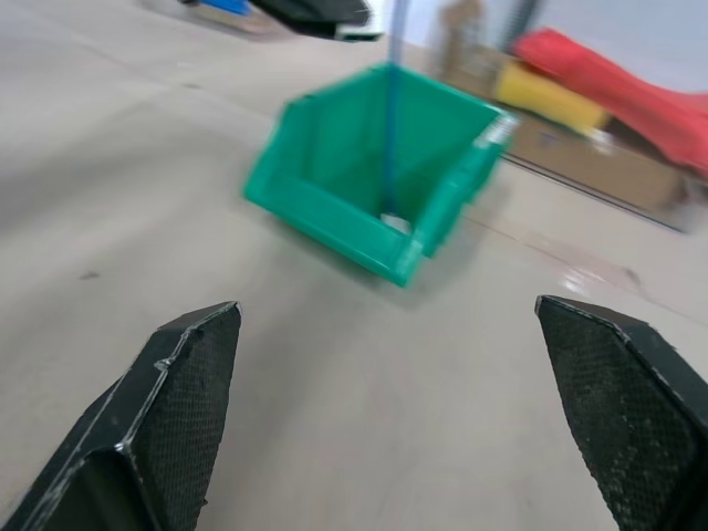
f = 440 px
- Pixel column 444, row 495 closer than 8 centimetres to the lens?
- No.
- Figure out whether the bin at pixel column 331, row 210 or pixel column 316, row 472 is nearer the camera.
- Pixel column 316, row 472.
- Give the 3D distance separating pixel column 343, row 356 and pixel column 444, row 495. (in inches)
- 3.0 inches.
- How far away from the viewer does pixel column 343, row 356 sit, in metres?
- 0.221 metres.
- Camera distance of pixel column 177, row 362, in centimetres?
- 6.9 centimetres.
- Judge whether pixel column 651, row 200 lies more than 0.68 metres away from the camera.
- No.
